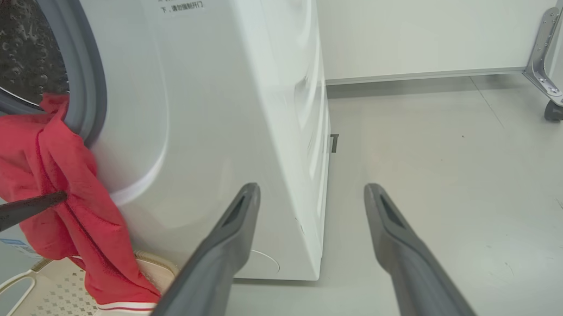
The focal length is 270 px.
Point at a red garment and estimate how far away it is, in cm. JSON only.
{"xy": [35, 151], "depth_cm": 24.2}
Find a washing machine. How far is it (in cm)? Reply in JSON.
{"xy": [214, 107], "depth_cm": 19.1}
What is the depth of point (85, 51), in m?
0.184
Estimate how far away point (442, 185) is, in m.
0.502
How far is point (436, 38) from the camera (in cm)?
62.8
